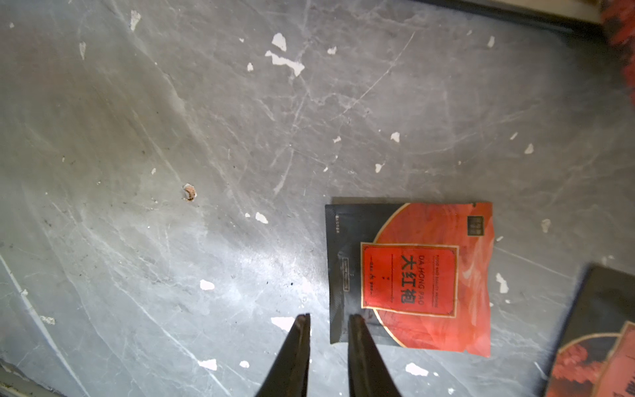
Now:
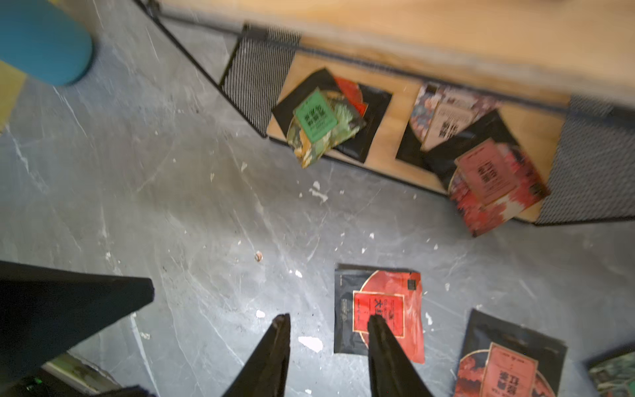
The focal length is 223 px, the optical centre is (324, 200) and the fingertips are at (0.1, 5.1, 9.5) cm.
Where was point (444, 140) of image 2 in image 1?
out of view
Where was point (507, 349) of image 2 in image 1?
out of view
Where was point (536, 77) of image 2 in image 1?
out of view
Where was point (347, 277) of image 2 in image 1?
[349, 219]
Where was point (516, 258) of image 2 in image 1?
out of view
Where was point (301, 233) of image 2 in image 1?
[259, 144]
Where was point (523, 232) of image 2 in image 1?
out of view
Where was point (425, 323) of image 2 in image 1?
[494, 291]
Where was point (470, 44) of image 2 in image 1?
out of view
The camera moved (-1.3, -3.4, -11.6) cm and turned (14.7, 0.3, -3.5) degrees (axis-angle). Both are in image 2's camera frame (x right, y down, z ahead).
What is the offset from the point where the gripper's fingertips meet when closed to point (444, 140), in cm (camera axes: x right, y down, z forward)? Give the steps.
In image 1: out of view, so can't triangulate
Depth by eye ≈ 22.6 cm
Right of the camera ≈ 12.1 cm
Down from the camera ≈ -5.7 cm
From the fingertips = (right, down, depth) - fingertips = (12.1, -5.7, 22.6) - (0.1, 5.1, 9.5) = (12.0, -10.8, 13.1) cm
Would closing now pinch that exact spot? no
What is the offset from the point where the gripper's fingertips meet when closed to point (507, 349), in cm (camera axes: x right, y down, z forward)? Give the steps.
In image 1: out of view, so can't triangulate
Depth by eye ≈ 20.4 cm
Right of the camera ≈ 16.8 cm
Down from the camera ≈ 12.8 cm
From the fingertips = (right, down, depth) - fingertips = (16.8, 12.8, 20.4) - (0.1, 5.1, 9.5) = (16.7, 7.7, 10.9) cm
Would closing now pinch that exact spot? no
